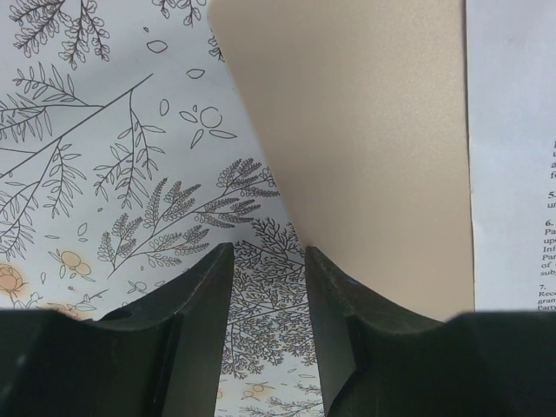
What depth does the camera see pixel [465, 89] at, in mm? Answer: 112
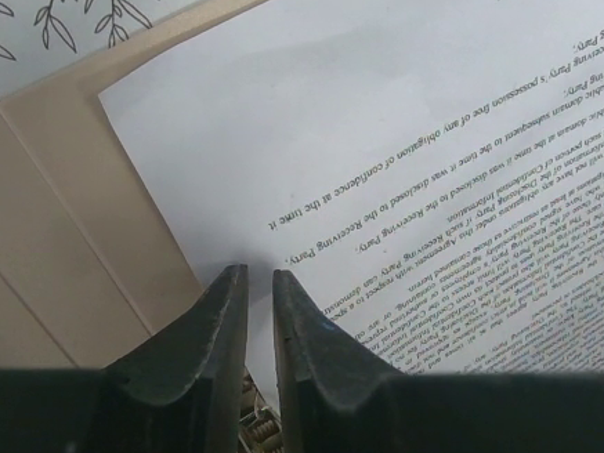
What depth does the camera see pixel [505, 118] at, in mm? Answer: 166
